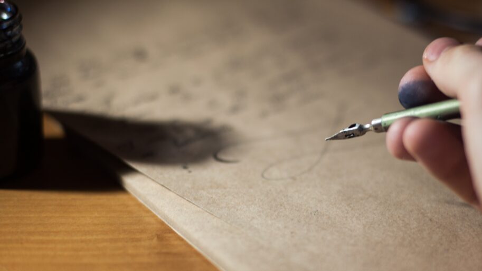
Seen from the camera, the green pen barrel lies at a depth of 43.9 cm.
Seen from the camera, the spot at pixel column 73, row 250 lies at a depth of 45.4 cm.
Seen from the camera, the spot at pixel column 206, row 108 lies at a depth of 59.8 cm.
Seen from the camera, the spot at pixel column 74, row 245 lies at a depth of 45.7 cm.
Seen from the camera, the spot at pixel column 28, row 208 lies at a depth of 49.0 cm.
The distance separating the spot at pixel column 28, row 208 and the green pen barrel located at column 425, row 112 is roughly 23.8 cm.
